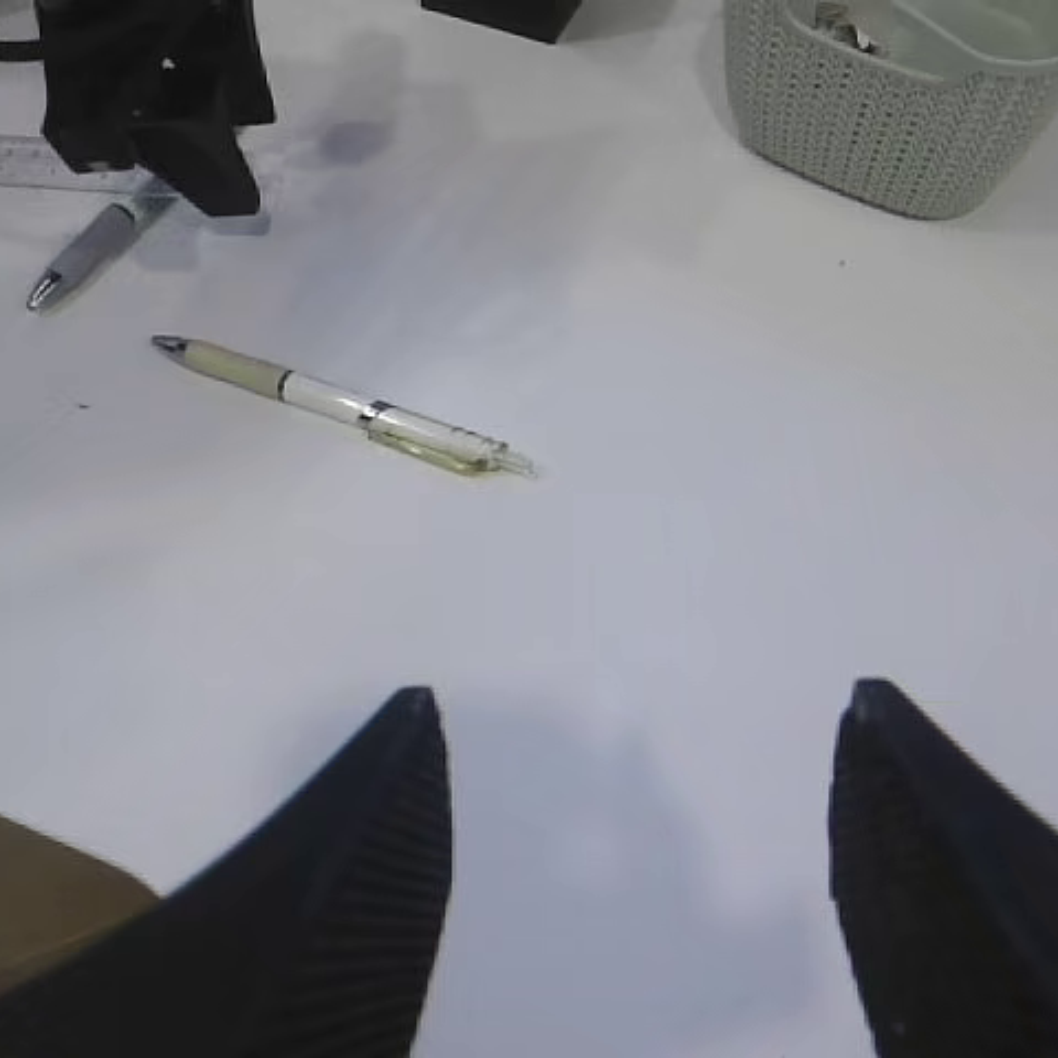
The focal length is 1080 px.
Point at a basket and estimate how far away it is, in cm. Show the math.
Location: (915, 131)
Opposite edges: (732, 109), (1056, 109)
Size in pixels = 1056 − 732 = 324 px
True size ≈ 13.6 cm
Depth = focal length × true size ÷ size in pixels = 1080 × 13.6 ÷ 324 = 45.3 cm
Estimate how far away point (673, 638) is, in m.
0.360
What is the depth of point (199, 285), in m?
0.427
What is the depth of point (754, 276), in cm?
45.7
